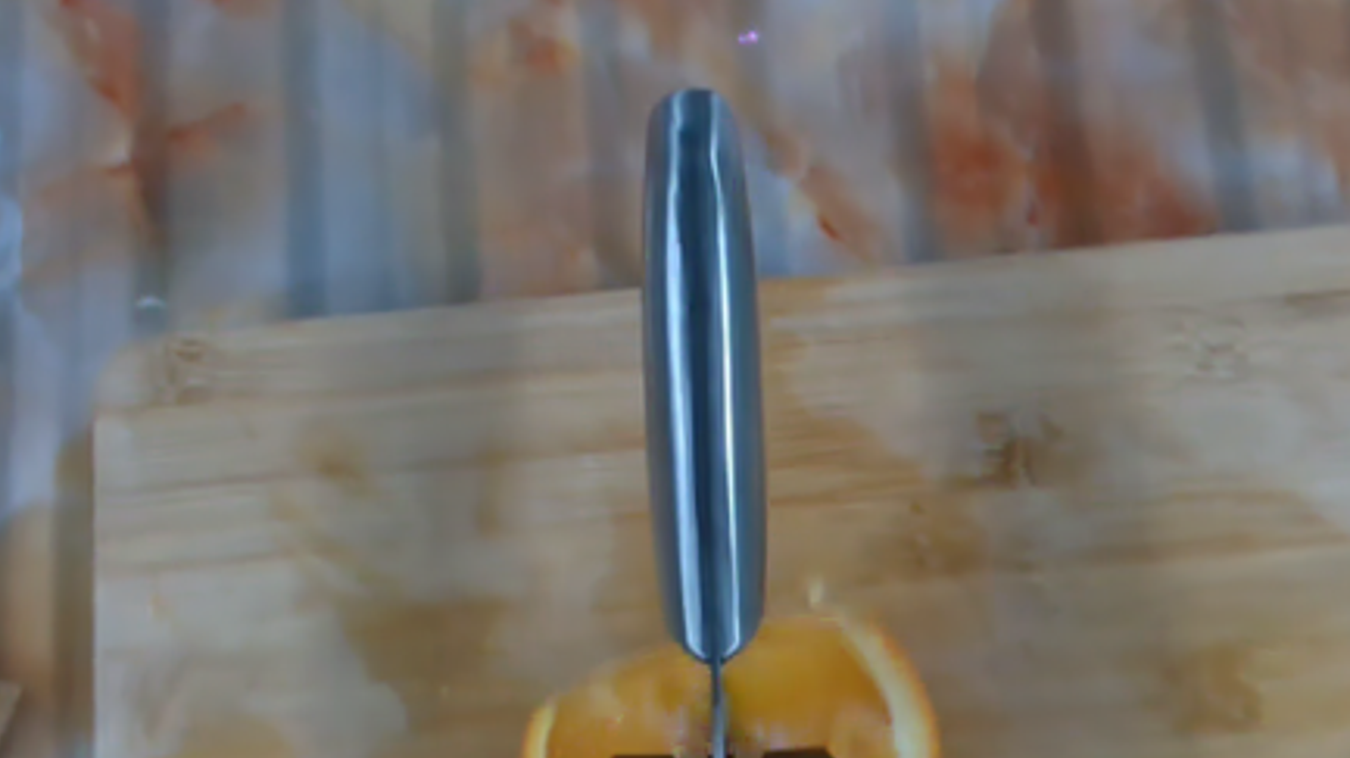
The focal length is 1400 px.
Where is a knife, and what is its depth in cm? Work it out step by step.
Pixel: (703, 382)
Opposite edges: (650, 448), (762, 443)
Size in pixels = sqrt((762 - 650)**2 + (448 - 443)**2) = 112 px
Physical size ~ 1.3 cm
Depth = focal length * physical size / size in pixels = 1400 * 1.3 / 112 = 16.2 cm
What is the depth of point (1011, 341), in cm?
33.6
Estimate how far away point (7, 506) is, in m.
0.351
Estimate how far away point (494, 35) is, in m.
0.374
